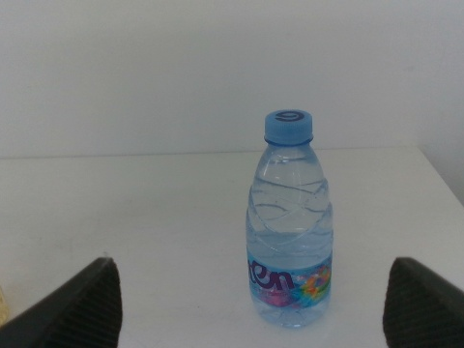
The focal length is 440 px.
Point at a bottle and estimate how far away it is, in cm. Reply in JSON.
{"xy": [289, 221], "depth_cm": 29.9}
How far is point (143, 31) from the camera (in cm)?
56.9
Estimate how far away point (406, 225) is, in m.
0.451
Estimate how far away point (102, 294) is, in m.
0.105
